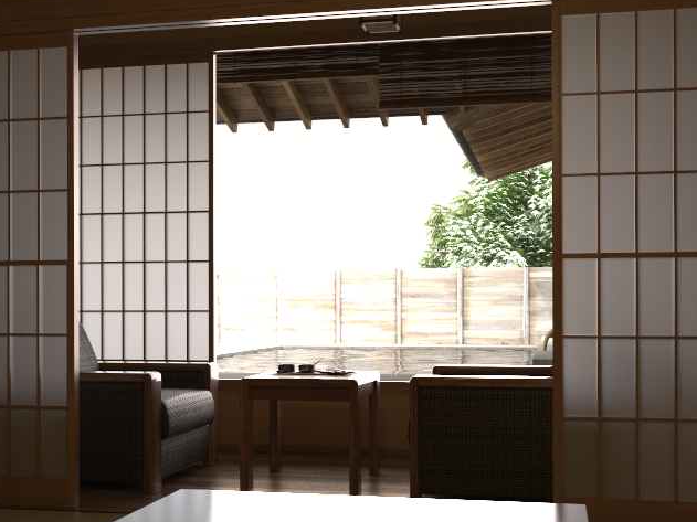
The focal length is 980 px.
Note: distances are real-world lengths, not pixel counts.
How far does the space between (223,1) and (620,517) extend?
2444mm

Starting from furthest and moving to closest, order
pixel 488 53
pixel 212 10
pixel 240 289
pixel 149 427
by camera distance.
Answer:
1. pixel 240 289
2. pixel 488 53
3. pixel 149 427
4. pixel 212 10

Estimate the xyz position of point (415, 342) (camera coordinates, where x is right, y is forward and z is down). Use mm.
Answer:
(791, 11456, 961)

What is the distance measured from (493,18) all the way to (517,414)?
94.0 inches

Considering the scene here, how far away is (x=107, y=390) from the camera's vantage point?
427cm

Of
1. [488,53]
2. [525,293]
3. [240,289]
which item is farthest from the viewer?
[240,289]

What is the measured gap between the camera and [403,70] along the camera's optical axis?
5.48m

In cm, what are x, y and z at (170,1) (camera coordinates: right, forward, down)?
(-70, 389, -102)

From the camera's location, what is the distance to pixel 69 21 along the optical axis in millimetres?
3992

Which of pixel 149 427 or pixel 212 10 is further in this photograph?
pixel 149 427

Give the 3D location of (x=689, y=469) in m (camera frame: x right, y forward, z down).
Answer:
(2.16, 6.14, 1.32)

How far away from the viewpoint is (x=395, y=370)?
7.23 m

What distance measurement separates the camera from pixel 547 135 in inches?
348

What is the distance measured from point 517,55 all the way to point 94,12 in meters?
2.39

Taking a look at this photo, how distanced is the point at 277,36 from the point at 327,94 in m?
1.46

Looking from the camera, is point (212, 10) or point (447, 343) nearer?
point (212, 10)

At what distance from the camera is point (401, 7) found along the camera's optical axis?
12.2 ft

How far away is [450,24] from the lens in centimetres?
536

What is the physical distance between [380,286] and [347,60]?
6204 mm

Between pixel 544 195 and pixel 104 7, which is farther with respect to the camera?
pixel 544 195

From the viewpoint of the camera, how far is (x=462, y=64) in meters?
5.44

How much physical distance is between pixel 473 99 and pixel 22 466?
4.00m

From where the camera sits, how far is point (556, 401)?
3.55 metres
